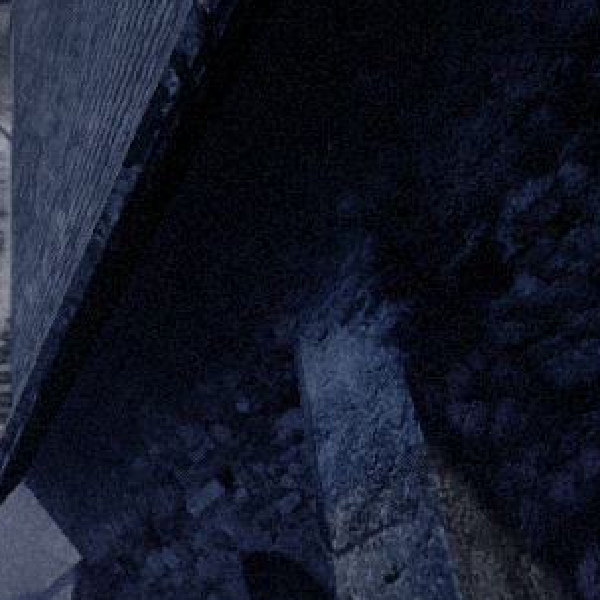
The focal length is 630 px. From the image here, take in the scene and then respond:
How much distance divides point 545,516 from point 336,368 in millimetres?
920

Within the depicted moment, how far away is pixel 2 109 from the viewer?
808cm

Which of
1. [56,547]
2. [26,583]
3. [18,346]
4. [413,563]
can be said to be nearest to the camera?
[413,563]

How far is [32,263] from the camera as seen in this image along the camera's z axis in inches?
223

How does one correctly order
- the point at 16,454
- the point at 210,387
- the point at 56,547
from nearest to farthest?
the point at 210,387, the point at 16,454, the point at 56,547

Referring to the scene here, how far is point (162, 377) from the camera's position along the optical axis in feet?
13.3

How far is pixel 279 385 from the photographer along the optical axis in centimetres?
351

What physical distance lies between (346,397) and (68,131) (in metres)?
3.49

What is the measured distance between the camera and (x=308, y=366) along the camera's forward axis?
118 inches

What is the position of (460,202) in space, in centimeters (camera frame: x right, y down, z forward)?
(58, -37, 260)

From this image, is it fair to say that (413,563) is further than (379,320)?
No

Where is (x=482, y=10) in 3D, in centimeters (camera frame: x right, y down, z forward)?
(58, -97, 230)

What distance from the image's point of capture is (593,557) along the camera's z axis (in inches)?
92.5

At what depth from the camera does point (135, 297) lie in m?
3.87

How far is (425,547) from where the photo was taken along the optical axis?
6.96 feet

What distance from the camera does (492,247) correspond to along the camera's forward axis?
2.61 metres

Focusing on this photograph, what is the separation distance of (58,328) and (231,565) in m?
2.25

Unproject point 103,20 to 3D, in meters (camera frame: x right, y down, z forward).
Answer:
(-1.38, -1.94, 4.24)

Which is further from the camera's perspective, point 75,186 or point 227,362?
point 75,186

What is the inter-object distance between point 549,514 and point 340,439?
754 mm

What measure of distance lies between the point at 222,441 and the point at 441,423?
196cm

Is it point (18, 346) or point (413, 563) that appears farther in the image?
point (18, 346)

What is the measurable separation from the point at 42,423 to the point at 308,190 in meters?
2.95
